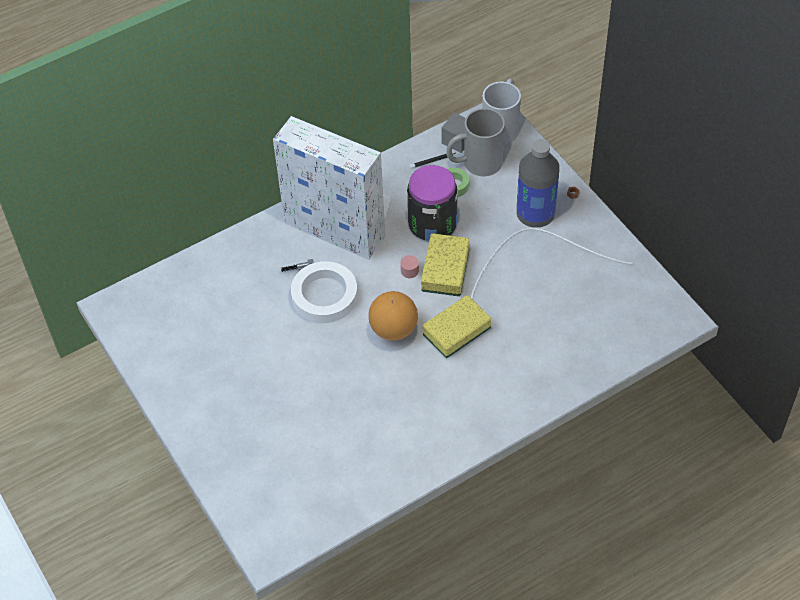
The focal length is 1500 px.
1. Please report the distance between the lens and the point at x=280, y=139.
8.0 feet
2. How far back from the point at x=424, y=189 is the point at x=384, y=132 along the optical axis?
2.5 feet
3. How far from the point at x=409, y=198 is the point at x=799, y=365?
2.8 feet
4. The cylinder at x=409, y=266 is how far from the camera?
8.3 feet
5. depth of the sponge at x=456, y=326
8.1 feet
